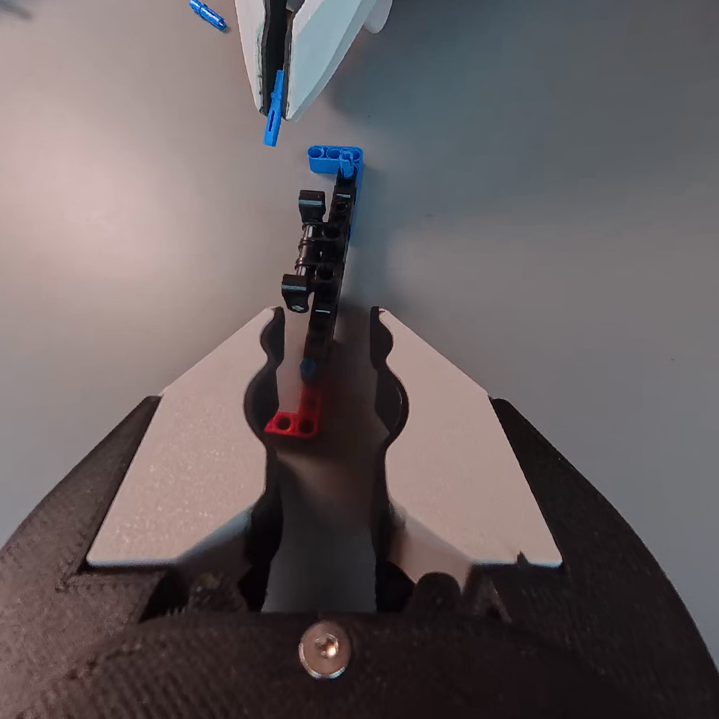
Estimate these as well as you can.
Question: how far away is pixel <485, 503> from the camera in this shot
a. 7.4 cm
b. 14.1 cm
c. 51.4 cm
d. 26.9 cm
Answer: a. 7.4 cm

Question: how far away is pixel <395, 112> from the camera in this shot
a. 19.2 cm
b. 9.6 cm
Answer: a. 19.2 cm

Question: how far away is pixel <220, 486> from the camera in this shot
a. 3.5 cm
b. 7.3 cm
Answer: b. 7.3 cm

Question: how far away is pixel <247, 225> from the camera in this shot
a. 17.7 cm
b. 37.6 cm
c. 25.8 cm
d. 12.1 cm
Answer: a. 17.7 cm

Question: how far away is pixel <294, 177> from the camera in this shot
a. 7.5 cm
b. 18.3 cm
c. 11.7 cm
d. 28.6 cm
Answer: b. 18.3 cm

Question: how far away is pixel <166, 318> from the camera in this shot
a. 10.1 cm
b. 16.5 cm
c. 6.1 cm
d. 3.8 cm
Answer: b. 16.5 cm

